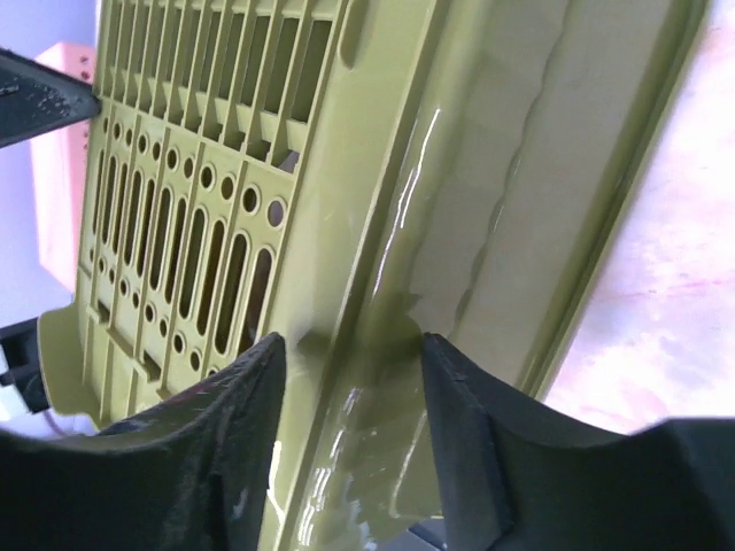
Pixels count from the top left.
Along the camera's viewing axis, the olive wall located at 459,172 is 116 mm out.
Relative to the camera, point 446,198 sits at a depth of 117 mm.
The range from the camera to point 362,445 is 134 mm.
The range from the camera to point 633,372 is 219 mm.
